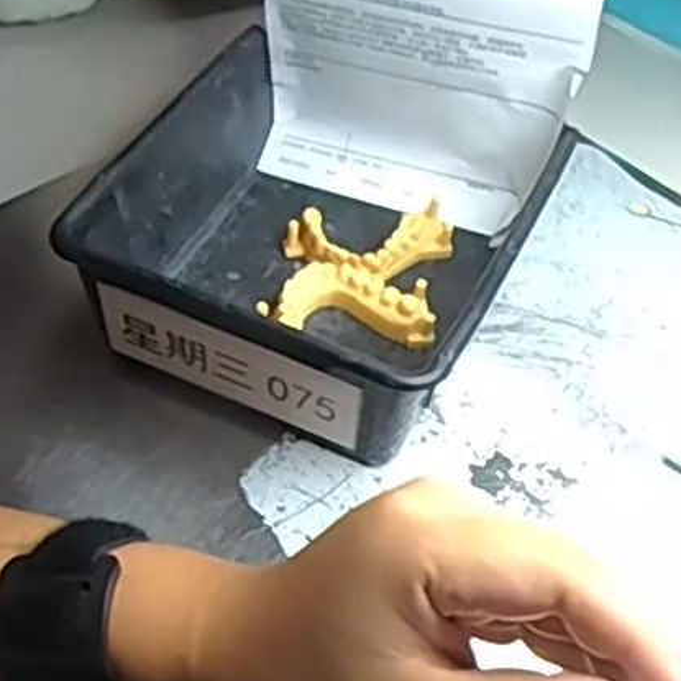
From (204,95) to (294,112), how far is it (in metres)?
0.07

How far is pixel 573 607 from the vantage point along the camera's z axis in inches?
9.43

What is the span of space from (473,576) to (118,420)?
216mm

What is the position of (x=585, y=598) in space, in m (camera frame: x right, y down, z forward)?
(0.059, 0.062, 0.239)

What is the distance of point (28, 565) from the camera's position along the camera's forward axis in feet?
0.96

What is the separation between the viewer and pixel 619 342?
18.37 inches

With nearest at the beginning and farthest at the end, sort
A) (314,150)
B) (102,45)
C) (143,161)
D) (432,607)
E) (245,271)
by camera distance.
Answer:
1. (432,607)
2. (143,161)
3. (245,271)
4. (314,150)
5. (102,45)

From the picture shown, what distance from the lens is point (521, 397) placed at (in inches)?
17.20

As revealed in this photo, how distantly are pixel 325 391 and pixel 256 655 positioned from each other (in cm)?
13.8

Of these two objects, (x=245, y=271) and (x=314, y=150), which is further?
(x=314, y=150)

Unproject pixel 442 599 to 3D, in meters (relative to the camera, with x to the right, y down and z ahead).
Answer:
(0.025, 0.064, 0.244)

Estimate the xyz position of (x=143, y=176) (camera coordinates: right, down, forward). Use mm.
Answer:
(-82, -67, 431)

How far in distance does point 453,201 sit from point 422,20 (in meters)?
0.09

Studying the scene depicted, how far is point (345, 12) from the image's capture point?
0.47 metres

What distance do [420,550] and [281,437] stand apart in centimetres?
17.0

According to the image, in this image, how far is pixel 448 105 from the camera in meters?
0.49

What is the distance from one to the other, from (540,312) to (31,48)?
325mm

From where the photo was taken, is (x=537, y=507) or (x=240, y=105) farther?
(x=240, y=105)

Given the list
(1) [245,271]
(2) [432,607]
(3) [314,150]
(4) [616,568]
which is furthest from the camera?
(3) [314,150]

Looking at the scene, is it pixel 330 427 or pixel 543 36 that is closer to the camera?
pixel 330 427

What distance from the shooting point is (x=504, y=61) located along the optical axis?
0.46 metres

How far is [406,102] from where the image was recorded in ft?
1.63

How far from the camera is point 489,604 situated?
24.2cm
